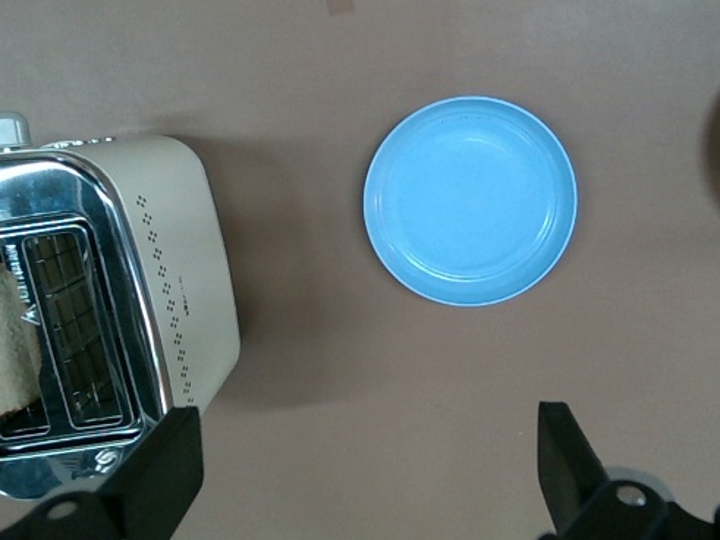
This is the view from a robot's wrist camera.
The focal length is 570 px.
Prompt: Were the toaster moved across to the gripper's other side, would it appear right of the gripper in the image?
A: yes B: no
Response: A

Prompt: Is the statement 'the toaster is to the right of the gripper, as the camera sees it' true or false?
A: true B: false
Response: B

Prompt: The blue plate @ (471, 187) would fall on which page of a book spread, right or left, if the image is printed as-is?
A: right B: left
Response: A

